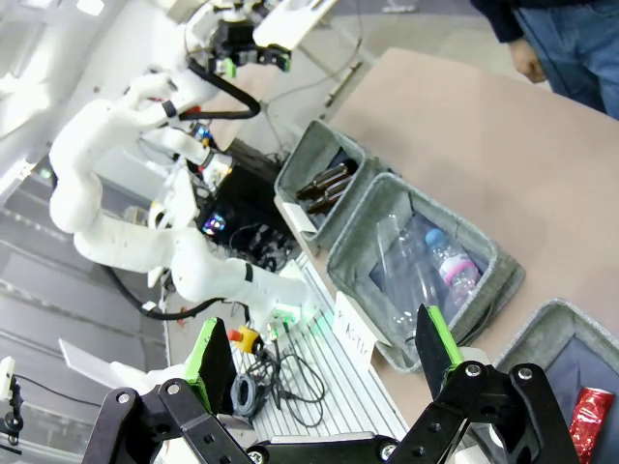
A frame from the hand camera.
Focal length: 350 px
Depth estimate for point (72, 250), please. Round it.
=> 345 centimeters or so.
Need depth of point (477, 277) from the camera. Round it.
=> It's about 46 centimeters away.
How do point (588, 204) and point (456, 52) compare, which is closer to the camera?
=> Point (588, 204), by the look of it.
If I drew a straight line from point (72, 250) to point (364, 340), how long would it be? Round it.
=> The distance is about 401 centimeters.
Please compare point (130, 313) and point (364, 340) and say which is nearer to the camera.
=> Point (364, 340) is the nearer one.
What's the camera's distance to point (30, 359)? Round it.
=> Approximately 230 centimeters.
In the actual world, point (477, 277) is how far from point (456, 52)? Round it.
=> roughly 193 centimeters
